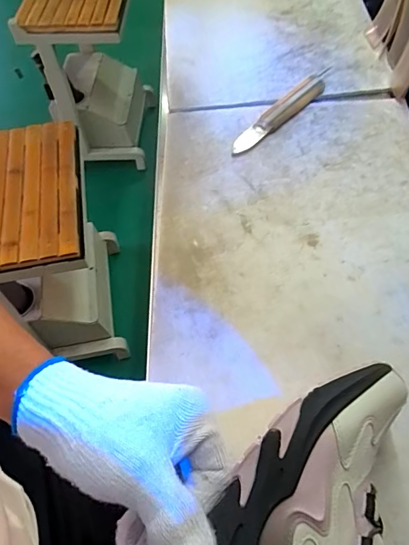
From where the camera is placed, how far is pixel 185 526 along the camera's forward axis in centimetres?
22.7

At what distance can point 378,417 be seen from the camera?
0.868ft

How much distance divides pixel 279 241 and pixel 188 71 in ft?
1.024

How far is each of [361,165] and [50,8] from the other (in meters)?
1.201

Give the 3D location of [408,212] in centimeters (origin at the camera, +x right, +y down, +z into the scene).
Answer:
(21.1, -6.2, 44.7)

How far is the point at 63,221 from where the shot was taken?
804 mm

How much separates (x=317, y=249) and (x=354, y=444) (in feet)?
0.708

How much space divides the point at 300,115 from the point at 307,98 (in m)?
0.029

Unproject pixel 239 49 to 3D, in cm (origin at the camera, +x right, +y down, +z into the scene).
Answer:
(5.0, -32.1, 62.2)

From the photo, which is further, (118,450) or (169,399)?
(169,399)

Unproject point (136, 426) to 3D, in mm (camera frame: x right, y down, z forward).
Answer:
(-40, 89, 250)

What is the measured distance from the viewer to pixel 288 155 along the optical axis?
50.3 centimetres

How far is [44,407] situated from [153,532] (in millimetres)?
94

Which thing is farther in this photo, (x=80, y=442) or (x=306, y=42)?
(x=306, y=42)

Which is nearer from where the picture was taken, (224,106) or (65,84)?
(224,106)

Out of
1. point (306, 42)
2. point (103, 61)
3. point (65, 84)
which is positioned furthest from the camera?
point (103, 61)

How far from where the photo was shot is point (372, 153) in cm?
49.4

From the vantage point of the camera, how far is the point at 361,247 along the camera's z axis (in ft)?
1.403

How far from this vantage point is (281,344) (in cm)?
37.9

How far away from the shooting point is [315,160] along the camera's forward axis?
19.58 inches

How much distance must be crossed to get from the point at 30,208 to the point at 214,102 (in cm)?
44.0

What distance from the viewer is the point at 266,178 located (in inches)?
19.09

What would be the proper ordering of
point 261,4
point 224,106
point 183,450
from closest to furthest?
1. point 183,450
2. point 224,106
3. point 261,4
